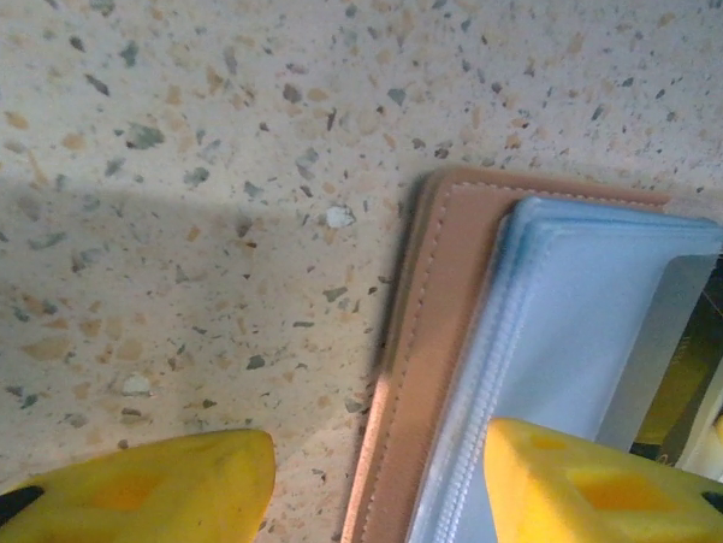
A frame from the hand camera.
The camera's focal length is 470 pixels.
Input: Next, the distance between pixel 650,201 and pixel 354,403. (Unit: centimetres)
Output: 7.8cm.
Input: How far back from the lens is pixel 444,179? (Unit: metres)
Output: 0.077m.
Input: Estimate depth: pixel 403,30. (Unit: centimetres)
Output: 6.8cm.
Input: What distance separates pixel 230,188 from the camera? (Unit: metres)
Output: 0.067m.
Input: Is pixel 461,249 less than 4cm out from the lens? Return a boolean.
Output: False
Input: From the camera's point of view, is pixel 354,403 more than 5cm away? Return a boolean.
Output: True
